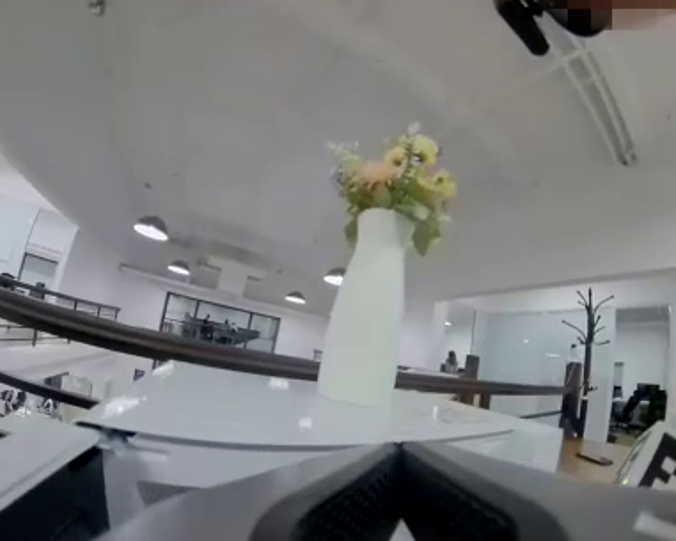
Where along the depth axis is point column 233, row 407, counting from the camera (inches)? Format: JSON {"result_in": 7.5}
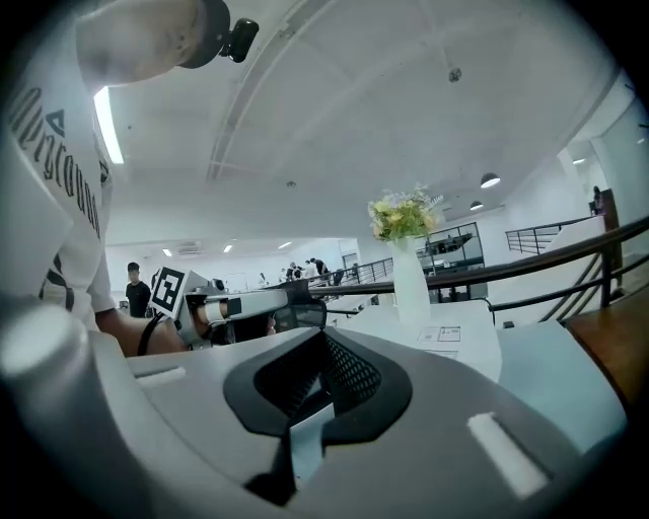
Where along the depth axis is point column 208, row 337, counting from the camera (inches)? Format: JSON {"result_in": 6.2}
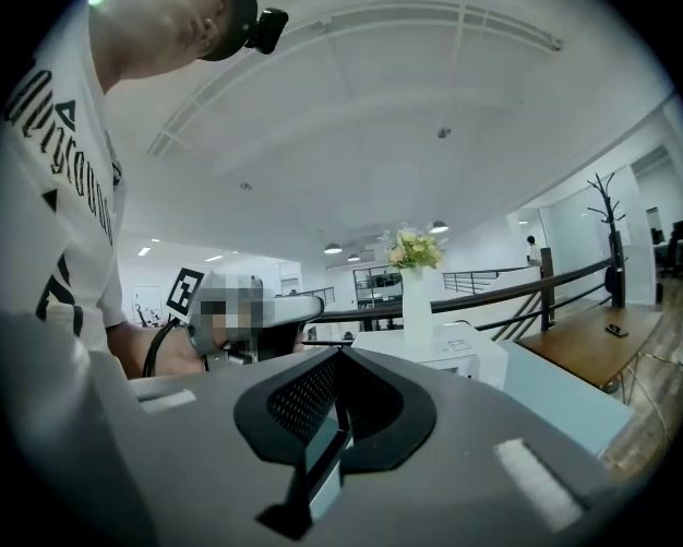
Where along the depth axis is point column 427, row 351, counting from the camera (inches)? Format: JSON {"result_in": 15.8}
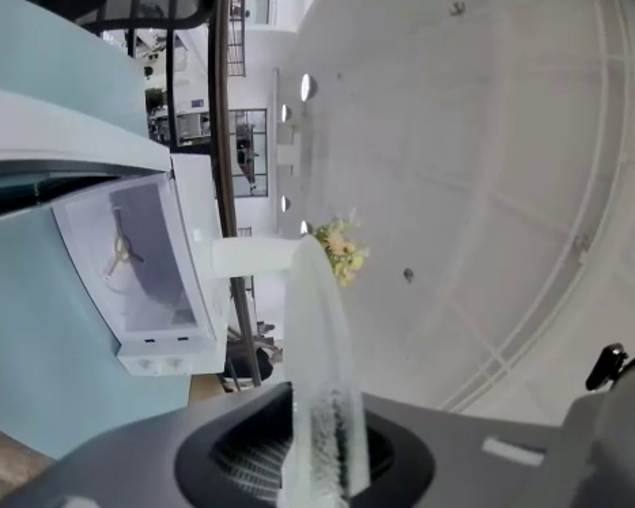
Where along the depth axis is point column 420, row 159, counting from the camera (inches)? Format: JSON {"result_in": 109.5}
